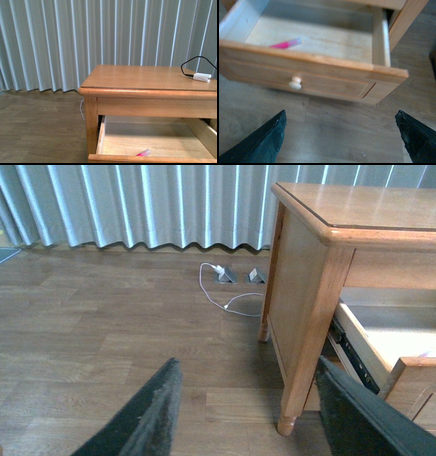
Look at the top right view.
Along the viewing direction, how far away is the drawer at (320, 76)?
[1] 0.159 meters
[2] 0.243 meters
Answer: 2
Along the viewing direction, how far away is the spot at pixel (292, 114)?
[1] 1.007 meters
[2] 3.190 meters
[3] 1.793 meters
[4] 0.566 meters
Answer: 4
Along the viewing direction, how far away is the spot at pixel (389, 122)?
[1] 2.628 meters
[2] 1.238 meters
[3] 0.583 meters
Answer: 3
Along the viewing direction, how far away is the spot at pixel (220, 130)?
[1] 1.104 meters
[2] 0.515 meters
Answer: 2
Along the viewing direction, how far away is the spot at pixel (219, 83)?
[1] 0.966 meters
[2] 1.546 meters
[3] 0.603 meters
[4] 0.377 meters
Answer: 3
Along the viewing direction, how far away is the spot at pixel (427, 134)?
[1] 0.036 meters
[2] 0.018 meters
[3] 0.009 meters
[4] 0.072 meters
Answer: 4
